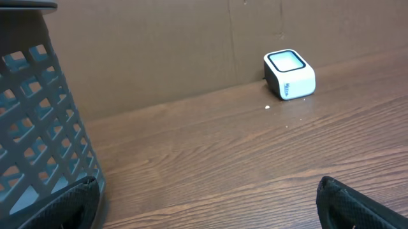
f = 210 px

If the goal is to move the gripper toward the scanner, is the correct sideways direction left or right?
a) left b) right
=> b)
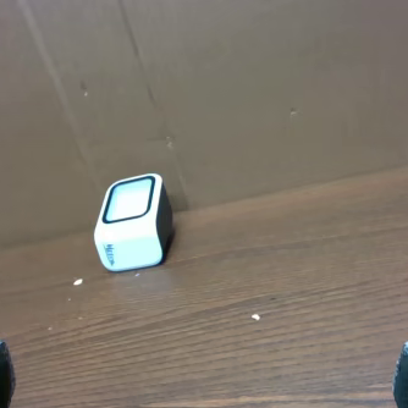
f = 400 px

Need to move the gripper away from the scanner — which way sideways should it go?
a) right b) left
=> a)
